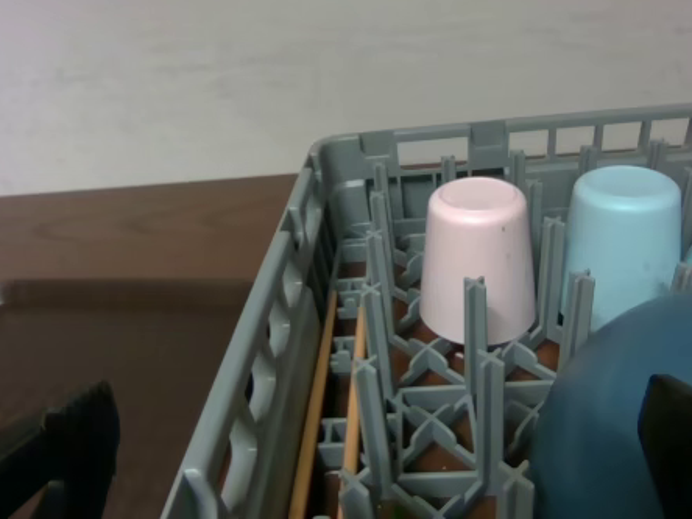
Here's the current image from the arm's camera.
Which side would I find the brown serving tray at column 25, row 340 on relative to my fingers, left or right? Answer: left
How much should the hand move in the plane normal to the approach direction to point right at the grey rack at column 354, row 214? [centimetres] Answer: left by 2.9 centimetres, then down by 10.1 centimetres
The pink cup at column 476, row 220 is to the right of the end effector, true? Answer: yep
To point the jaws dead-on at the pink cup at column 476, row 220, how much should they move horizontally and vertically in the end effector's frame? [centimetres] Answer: right by 5.0 centimetres, then down by 3.6 centimetres
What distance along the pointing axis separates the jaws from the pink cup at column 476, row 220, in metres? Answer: 0.185 metres
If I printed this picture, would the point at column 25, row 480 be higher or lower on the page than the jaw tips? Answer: lower
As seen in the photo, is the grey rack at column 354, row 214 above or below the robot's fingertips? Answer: above
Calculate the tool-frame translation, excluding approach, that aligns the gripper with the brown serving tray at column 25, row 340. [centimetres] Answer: left by 28.5 centimetres, then down by 16.9 centimetres
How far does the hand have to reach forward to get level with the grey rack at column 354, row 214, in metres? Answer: 0.354 metres
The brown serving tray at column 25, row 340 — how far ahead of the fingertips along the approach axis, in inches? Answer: 10.0 inches
